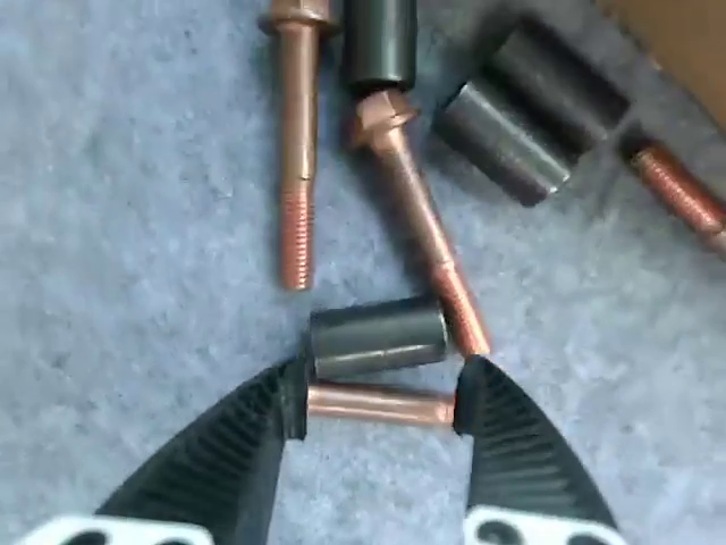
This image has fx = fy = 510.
> What depth would a depth sensor at the camera report for the surface at <429, 68>? (Unit: cm)
around 13.5 cm
> Estimate the camera's range to the surface at <676, 240>. (Unit: cm)
around 14.1 cm
> What's the distance to the bolt located at <380, 404> from the camera position? (Unit: cm)
around 13.8 cm
> Camera-to-sleeve located at <377, 336> range? (Unit: cm)
around 13.1 cm
> Between the sleeve located at <377, 336> and the bolt located at <380, 404>, how far is it? (Unit: cm)
around 2.0 cm
> Work out how far the surface at <710, 345> is from the camera's viewpoint. (Unit: cm)
around 14.4 cm
> If you measured straight from the surface at <676, 240> to the surface at <134, 418> with a ruler, what would you get? (Unit: cm)
around 15.9 cm
> Straight-line distance, the surface at <188, 120> to the surface at <298, 181>? (Unit: cm)
around 3.5 cm
